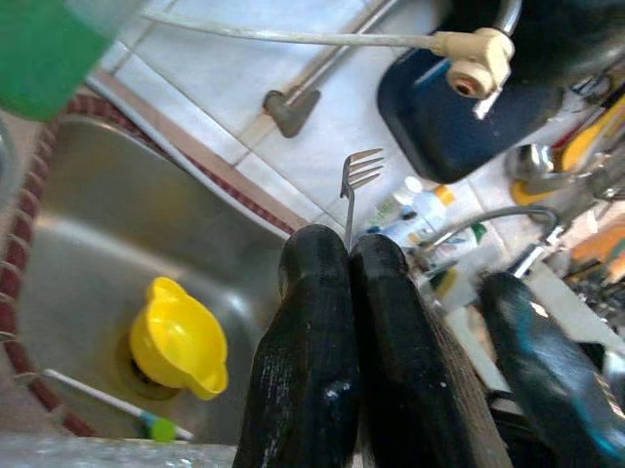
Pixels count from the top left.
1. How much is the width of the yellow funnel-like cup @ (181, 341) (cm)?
around 11.4 cm
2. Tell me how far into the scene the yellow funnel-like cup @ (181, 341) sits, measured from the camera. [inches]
around 17.8 in
